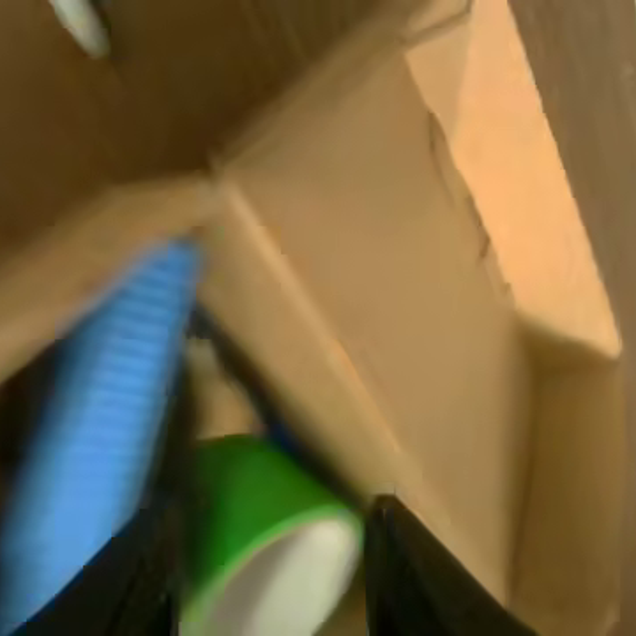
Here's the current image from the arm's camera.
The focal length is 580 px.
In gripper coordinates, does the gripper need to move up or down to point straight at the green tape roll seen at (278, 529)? down
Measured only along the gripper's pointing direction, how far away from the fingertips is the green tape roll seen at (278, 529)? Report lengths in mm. 70
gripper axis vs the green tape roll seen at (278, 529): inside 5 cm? no
